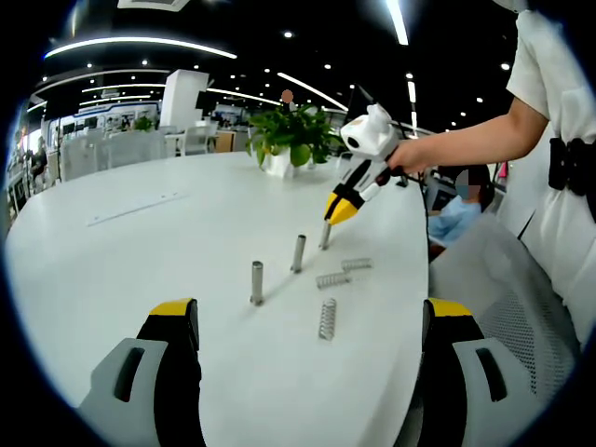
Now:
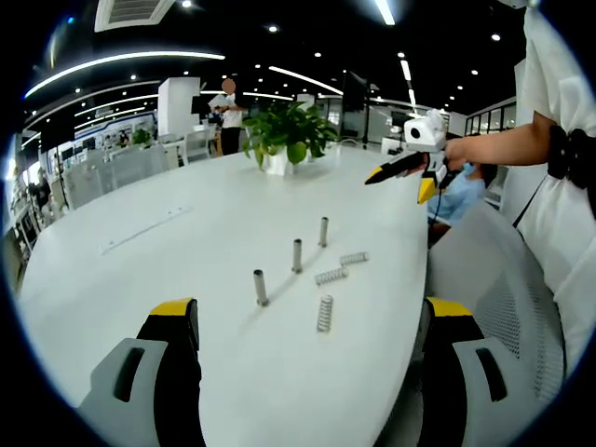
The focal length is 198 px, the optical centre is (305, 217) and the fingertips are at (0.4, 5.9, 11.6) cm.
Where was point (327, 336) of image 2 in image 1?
[330, 343]
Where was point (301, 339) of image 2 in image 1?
[301, 343]
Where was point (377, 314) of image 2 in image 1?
[383, 322]
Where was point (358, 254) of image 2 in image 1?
[361, 260]
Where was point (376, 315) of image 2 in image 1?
[382, 323]
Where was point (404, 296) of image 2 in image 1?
[409, 305]
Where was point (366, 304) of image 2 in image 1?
[371, 312]
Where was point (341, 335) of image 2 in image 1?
[344, 343]
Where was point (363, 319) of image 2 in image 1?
[368, 327]
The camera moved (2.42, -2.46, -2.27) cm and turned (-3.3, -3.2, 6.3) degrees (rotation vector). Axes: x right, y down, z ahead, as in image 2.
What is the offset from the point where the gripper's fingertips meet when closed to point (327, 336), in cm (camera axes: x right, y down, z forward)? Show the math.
Same point in image 1: (330, 343)
Lens distortion: too large to triangulate
Depth by eye ≈ 20.6 cm
Right of the camera ≈ 2.6 cm
Down from the camera ≈ 14.3 cm
From the fingertips = (right, down, depth) - fingertips = (2.6, 14.3, 20.6) - (0.4, 5.9, 11.6) = (2.2, 8.4, 9.0) cm
Between the fingers? no
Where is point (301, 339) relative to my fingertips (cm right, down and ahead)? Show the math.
Same point in image 1: (301, 343)
Lens distortion: too large to triangulate
Depth by eye ≈ 20.1 cm
Right of the camera ≈ -0.5 cm
Down from the camera ≈ 14.3 cm
From the fingertips = (right, down, depth) - fingertips = (-0.5, 14.3, 20.1) - (0.4, 5.9, 11.6) = (-0.9, 8.4, 8.5) cm
Between the fingers? no
